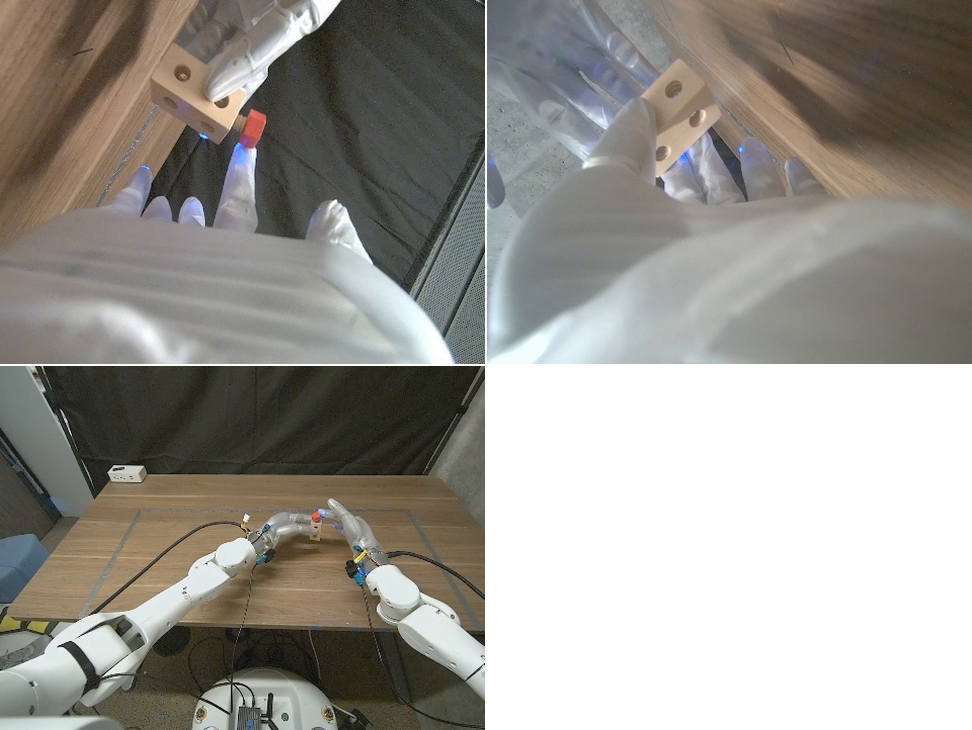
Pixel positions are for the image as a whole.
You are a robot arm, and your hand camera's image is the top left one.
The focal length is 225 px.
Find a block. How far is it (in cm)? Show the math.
Position in the image: (199, 93)
Opposite edges: (156, 67), (234, 120)
Size in pixels = √((234 - 156)² + (120 - 67)²) = 94 px
Real size ≈ 5.4 cm
Depth = focal length × real size / size in pixels = 225 × 5.4 / 94 = 12.9 cm
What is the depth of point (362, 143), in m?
0.68
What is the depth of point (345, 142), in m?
0.67
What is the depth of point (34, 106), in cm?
17.1
